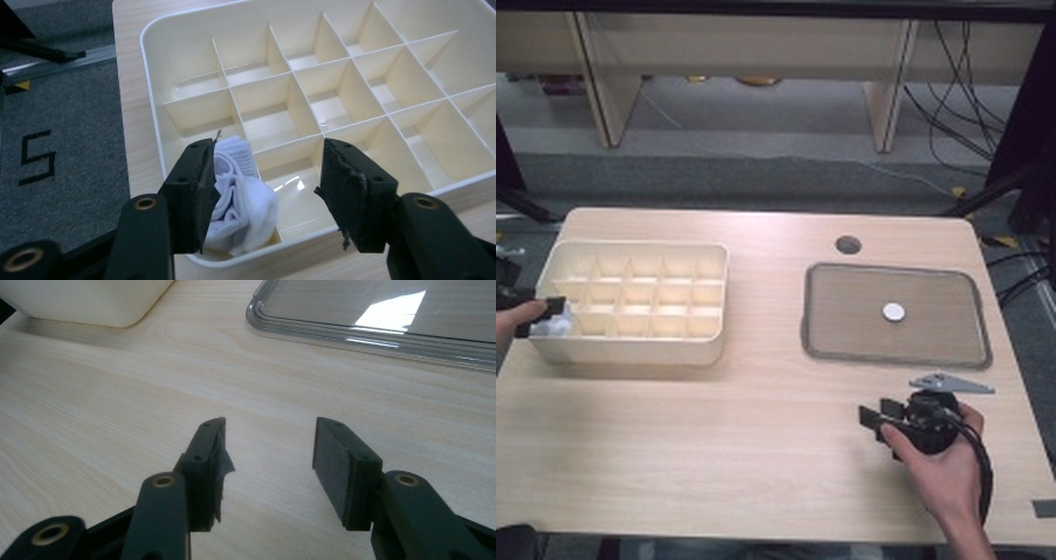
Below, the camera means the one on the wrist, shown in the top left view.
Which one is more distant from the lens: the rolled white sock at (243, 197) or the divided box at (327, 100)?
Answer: The divided box
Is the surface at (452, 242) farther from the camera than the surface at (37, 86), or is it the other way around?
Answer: The surface at (37, 86)
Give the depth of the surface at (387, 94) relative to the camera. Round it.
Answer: ~11 in
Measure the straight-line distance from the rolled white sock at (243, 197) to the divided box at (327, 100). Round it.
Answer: ~7 in
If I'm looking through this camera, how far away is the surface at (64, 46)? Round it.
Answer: ~45 in
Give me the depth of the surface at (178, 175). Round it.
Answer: ~3 in
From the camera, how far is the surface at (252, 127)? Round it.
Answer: ~10 in
